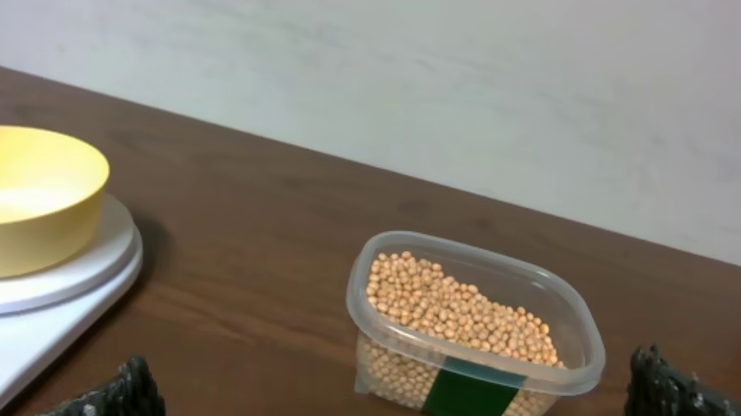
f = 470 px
If the left half of the photo were blacked out, could you still see the pale-yellow bowl at column 16, row 176?

no

Which side of the frame, right or left, is free of the pale-yellow bowl at column 16, row 176?

right

